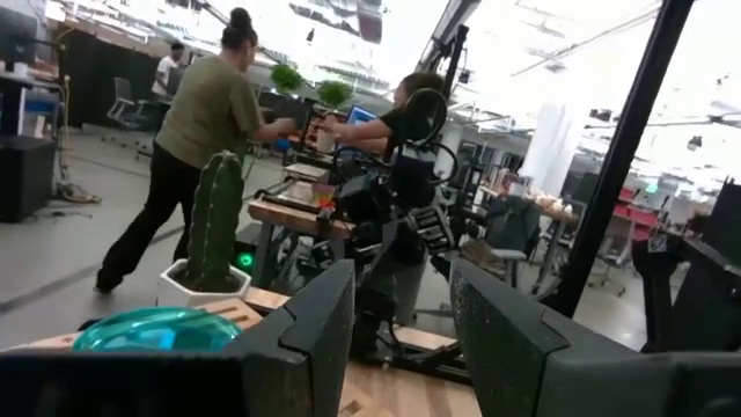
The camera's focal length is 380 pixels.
is the teal plate seen at (156,328) left of the jaws
Answer yes or no. Yes.
How far must the end effector move forward until its tips are level with the teal plate seen at (156,328) (cm)? No need to be exact. 24
How far do you have to raise or lower the gripper, in its own frame, to point straight at the teal plate seen at (156,328) (cm)? No need to be exact. Use signs: + is down. +20
